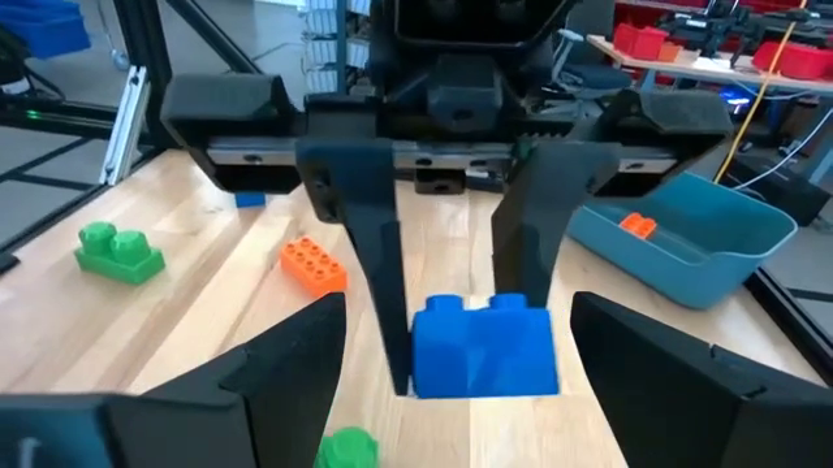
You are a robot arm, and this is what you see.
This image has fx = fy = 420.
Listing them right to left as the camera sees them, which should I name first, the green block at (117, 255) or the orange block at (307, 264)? the orange block
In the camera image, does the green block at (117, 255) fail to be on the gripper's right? yes
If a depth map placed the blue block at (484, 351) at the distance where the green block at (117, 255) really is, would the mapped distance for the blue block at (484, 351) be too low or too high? too high
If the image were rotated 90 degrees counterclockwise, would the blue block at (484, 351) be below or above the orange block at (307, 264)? above
